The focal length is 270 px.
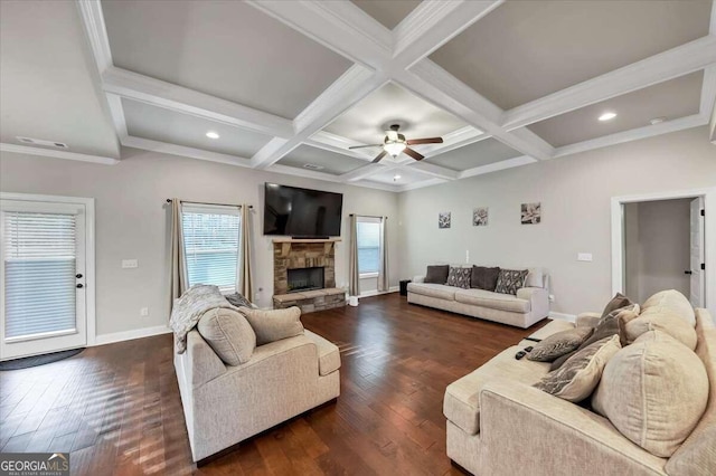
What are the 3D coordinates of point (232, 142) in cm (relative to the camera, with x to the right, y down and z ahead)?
(-195, -148, 425)

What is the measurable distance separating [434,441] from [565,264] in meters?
4.15

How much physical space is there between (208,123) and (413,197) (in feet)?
16.7

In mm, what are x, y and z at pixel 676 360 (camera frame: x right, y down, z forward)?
(1198, 461, 1032)

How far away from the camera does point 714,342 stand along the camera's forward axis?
4.79ft

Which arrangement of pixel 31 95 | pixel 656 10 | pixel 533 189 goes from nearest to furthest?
pixel 656 10, pixel 31 95, pixel 533 189

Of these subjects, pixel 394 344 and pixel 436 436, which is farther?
pixel 394 344

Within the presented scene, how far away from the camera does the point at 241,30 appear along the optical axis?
81.9 inches

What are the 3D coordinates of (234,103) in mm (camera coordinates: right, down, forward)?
(-1399, -1526, 3105)

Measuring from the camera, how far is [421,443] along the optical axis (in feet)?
6.27

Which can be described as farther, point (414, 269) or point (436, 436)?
point (414, 269)

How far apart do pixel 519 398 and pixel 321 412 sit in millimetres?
1574

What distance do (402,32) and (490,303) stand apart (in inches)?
162

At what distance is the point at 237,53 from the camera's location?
2.32 meters

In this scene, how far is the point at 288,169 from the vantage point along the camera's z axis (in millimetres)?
5547

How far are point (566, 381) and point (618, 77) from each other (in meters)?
2.89

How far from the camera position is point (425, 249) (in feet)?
22.9

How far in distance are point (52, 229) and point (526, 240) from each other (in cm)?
731

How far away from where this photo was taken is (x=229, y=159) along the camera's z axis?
16.1 ft

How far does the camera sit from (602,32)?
2115mm

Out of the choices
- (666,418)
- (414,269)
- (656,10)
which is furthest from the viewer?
(414,269)

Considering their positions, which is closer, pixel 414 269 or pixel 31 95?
pixel 31 95

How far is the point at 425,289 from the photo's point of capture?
568 cm
